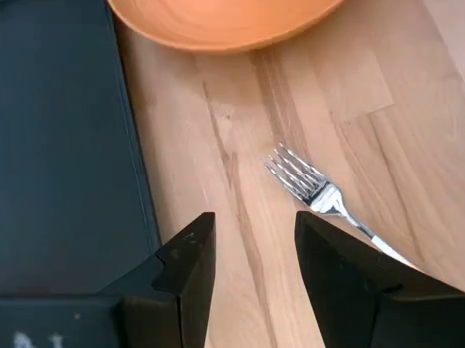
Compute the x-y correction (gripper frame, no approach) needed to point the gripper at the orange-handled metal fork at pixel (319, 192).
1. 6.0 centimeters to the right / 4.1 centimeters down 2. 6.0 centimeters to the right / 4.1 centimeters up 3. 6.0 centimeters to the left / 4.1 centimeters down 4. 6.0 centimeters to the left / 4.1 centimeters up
1

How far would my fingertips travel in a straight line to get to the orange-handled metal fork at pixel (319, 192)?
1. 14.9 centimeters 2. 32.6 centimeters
1

